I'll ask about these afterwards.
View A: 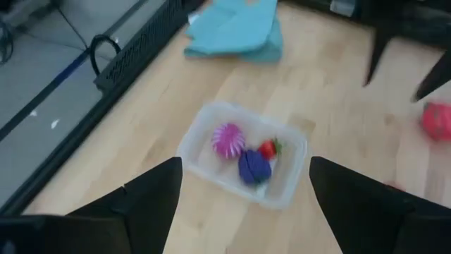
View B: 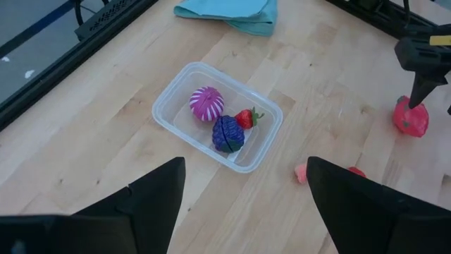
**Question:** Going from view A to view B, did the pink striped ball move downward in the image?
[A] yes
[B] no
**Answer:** [B]

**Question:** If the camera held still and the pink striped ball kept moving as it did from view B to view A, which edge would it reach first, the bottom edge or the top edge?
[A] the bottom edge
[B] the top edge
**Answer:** [A]

